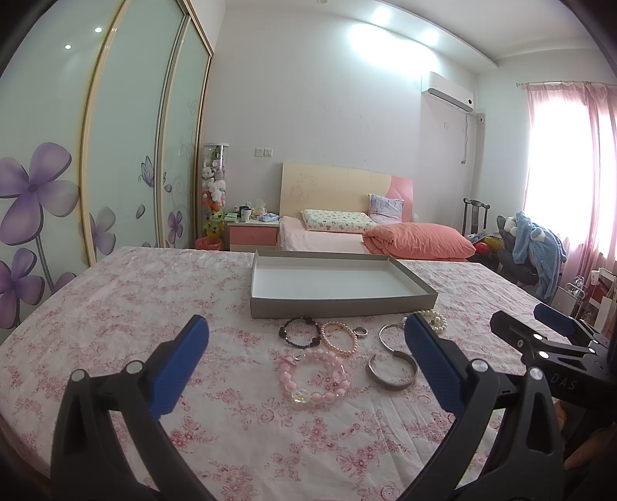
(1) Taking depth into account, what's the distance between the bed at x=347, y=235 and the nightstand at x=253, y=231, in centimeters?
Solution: Around 83.8 cm.
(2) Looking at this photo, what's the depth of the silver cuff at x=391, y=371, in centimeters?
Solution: Around 25.2 cm.
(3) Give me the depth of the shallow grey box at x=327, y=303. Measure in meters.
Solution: Around 0.344 m.
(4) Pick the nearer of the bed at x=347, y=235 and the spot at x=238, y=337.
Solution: The spot at x=238, y=337.
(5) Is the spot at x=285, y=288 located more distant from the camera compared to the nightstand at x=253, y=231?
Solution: Nope.
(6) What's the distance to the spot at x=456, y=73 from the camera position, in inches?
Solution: Around 83.6 in.
